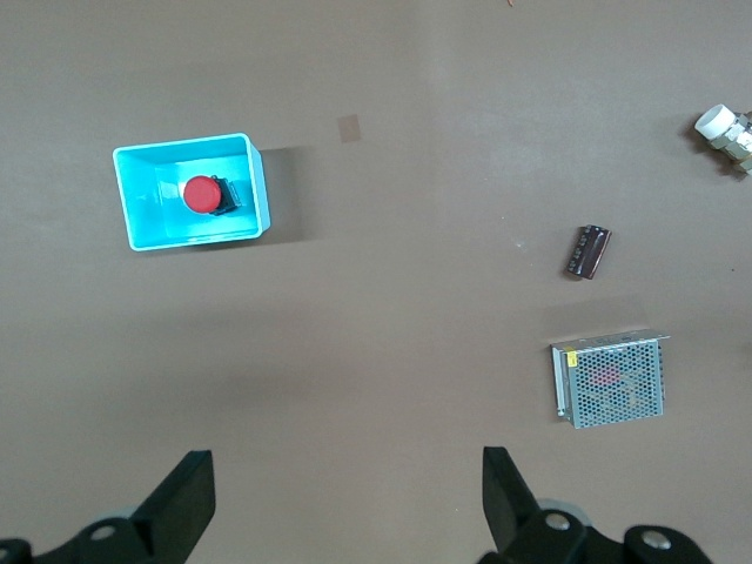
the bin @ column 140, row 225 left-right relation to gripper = left
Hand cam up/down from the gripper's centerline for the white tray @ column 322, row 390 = no white tray visible
